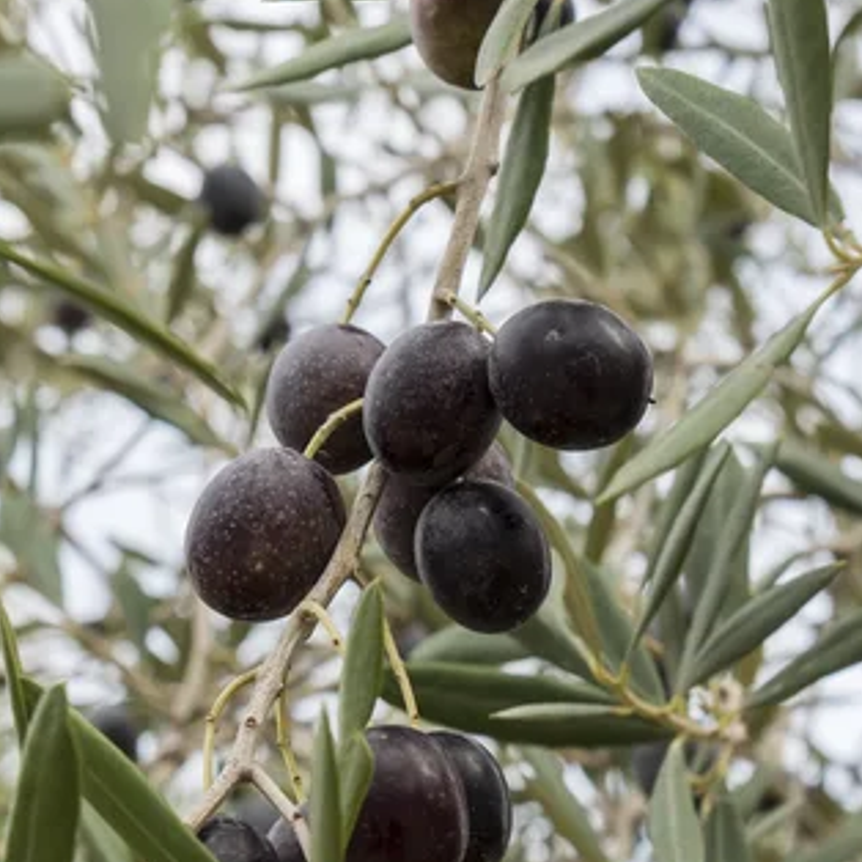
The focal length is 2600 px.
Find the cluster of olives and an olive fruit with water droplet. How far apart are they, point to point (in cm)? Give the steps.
Cluster of olives: pixel (421, 459), depth ≈ 33.6 cm
Olive fruit with water droplet: pixel (407, 822), depth ≈ 31.4 cm
Offset in the image plane ≈ 4.4 cm
Depth offset = 33.6 - 31.4 = 2.2 cm
Straight-line distance = √(offset in the image plane² + depth offset²) = √(4.4² + 2.2²) = 4.9 cm
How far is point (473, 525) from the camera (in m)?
0.34
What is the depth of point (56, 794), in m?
0.28
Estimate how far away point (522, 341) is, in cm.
33.6
